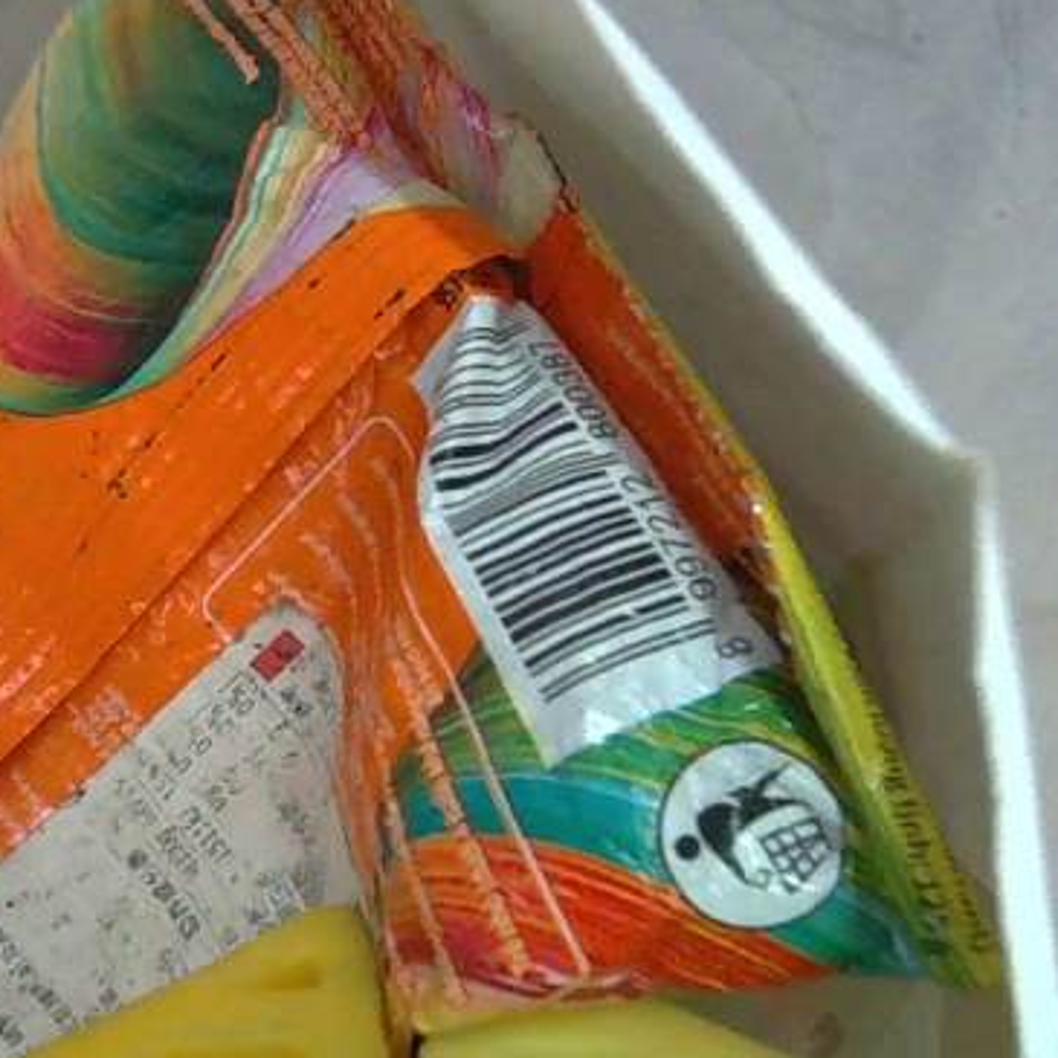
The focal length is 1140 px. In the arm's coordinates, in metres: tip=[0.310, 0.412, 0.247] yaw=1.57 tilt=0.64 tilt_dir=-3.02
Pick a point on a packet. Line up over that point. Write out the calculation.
Packet: pixel (271, 546)
Going straight down, the gripper lands at: (472, 817)
Error right in the image ≈ -0.010 m
Error up in the image ≈ 0.036 m
Image right, in the arm's axes = (cos(yaw), sin(yaw)) = (cos(1.57), sin(1.57)) = (0.001, 1.000)
Image up, in the arm's axes = (-sin(yaw), cos(yaw)) = (-1.000, 0.001)
Move = error right × image right + error up × image up = -0.010 × (0.001, 1.000) + 0.036 × (-1.000, 0.001) = (-0.036, -0.010) m
Goal = tip + move = (0.310, 0.412) + (-0.036, -0.010) = (0.274, 0.402) m
Distance to move = √((-0.036)² + (-0.010)²) = 0.037 m
Lined up before the move (within 0.02 m)? 0.037 ≥ 0.02, so no
